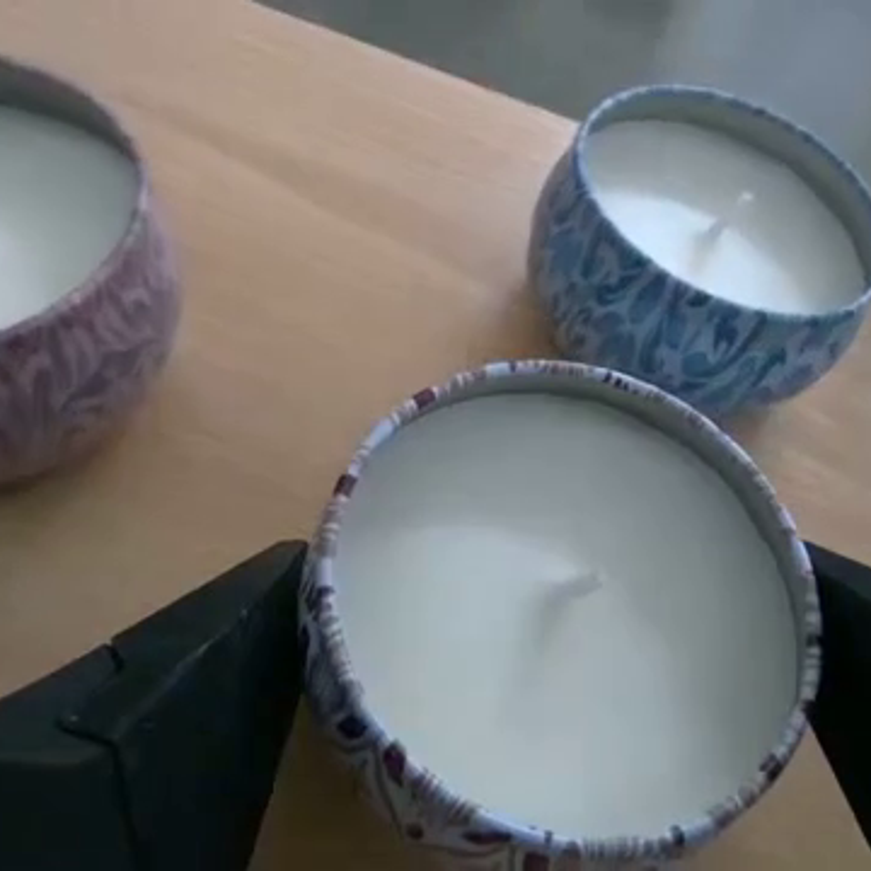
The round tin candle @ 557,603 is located 1.6 centimeters from the end effector's fingertips.
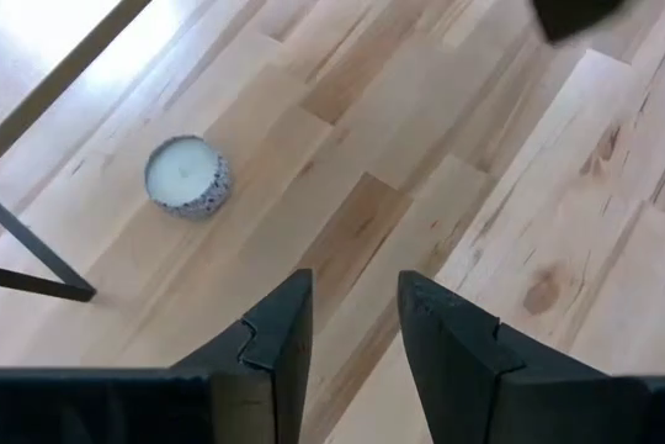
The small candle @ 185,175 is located 22.6 centimeters from the end effector's fingertips.
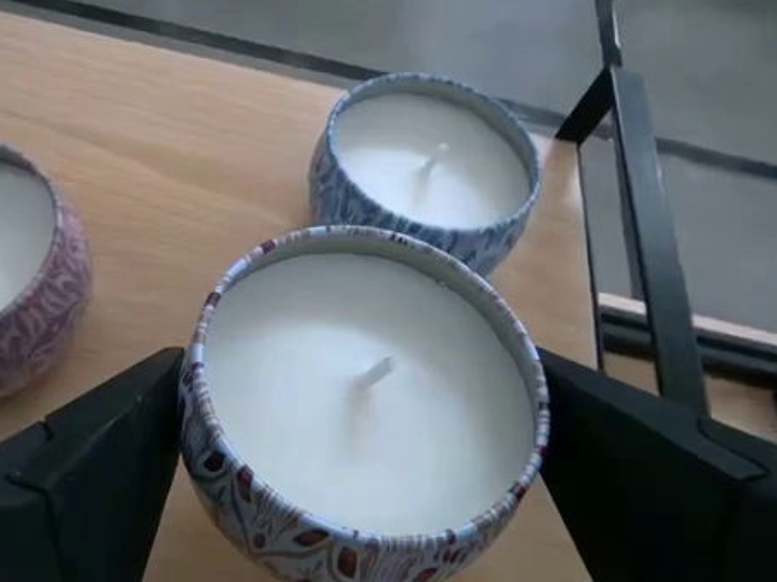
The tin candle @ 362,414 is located 2.1 centimeters from the end effector's fingertips.
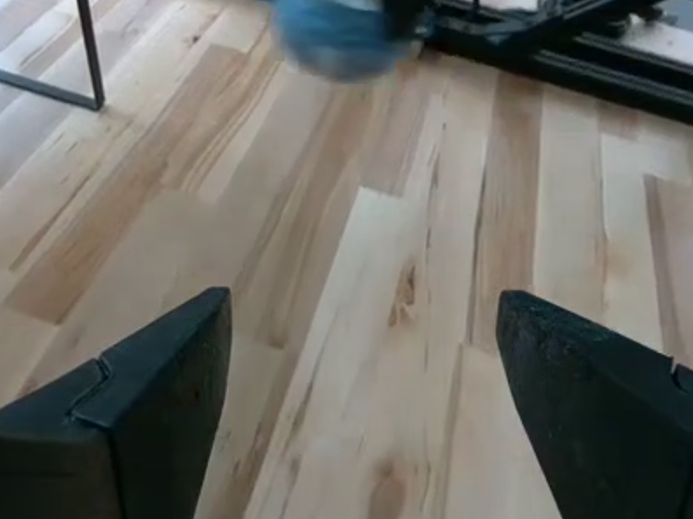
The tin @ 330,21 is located 14.2 centimeters from the end effector's fingertips.
